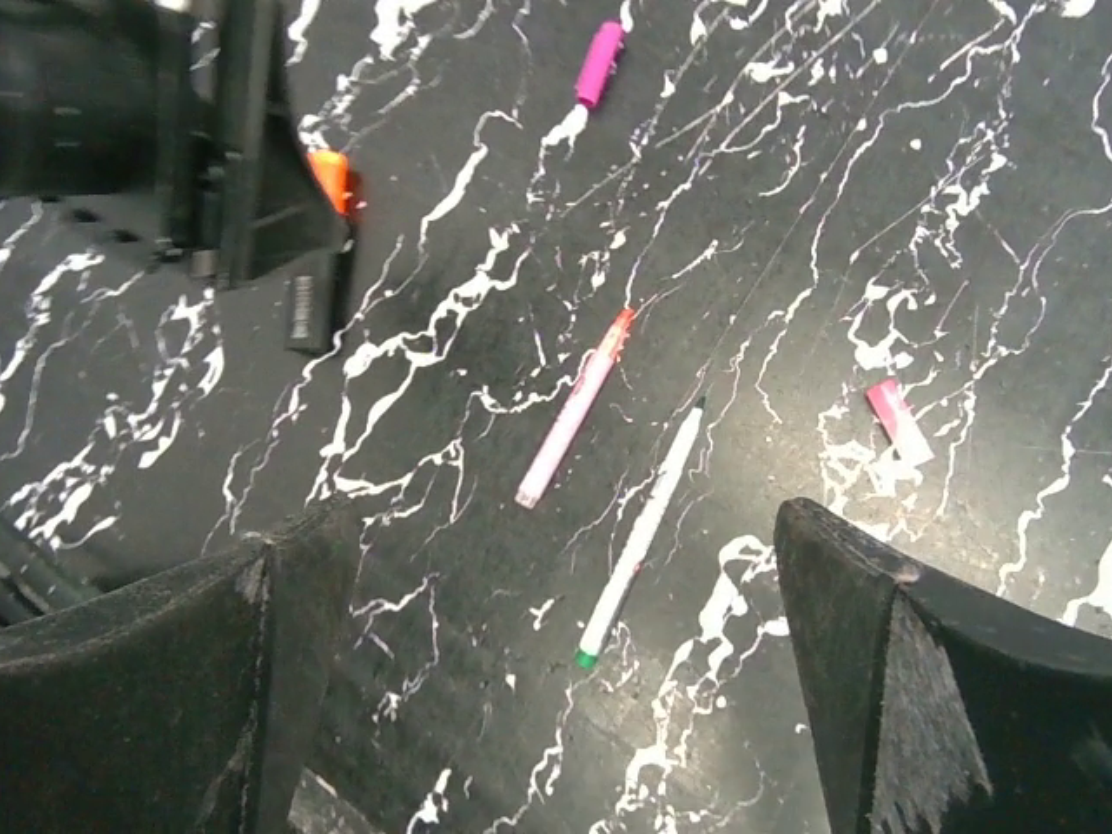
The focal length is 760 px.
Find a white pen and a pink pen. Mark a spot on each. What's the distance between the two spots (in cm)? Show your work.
White pen: at (647, 525), depth ≈ 34.4 cm
Pink pen: at (600, 364), depth ≈ 35.9 cm
Gap in the image plane ≈ 7.8 cm
Depth gap = 35.9 − 34.4 = 1.5 cm
Straight-line distance = √(gap in the image plane² + depth gap²) = √(7.8² + 1.5²) = 7.9 cm
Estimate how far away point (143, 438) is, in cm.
41.3
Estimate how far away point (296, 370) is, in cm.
40.0
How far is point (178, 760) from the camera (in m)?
0.084
